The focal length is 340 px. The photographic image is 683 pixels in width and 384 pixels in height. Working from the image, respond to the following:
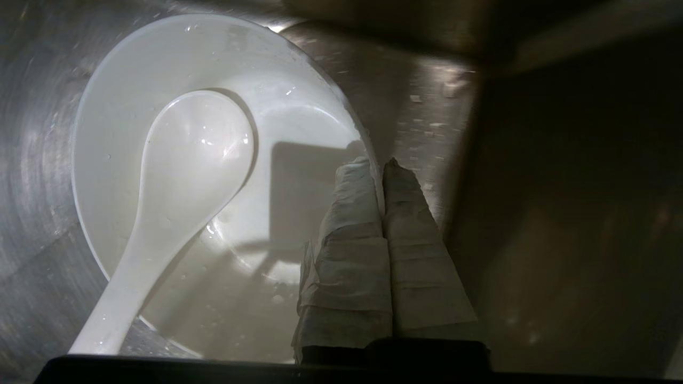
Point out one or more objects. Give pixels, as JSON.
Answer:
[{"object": "bowl", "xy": [299, 128]}, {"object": "spoon", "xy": [187, 159]}]

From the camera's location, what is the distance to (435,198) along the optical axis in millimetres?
316

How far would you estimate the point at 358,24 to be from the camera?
285 mm

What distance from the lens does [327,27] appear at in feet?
0.96

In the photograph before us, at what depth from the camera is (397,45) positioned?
293mm

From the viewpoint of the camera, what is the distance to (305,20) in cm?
29.1
